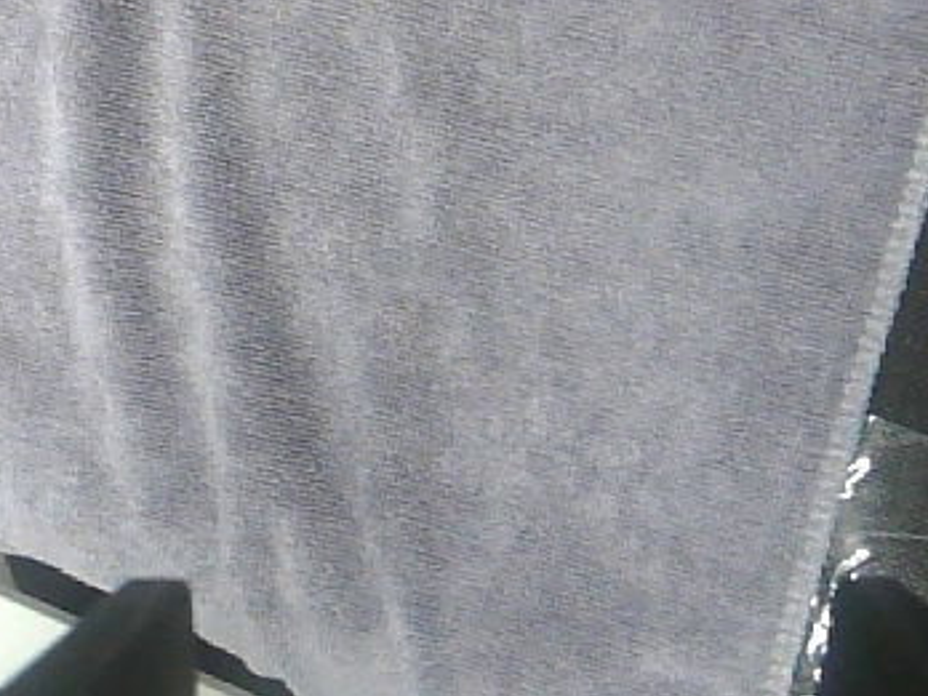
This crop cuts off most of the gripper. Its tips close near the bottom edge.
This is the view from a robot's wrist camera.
- the towel near (x=318, y=140) along-axis offset from the jaw tips: 18.3 centimetres
- left or right from the jaws to the towel near (x=318, y=140): Left
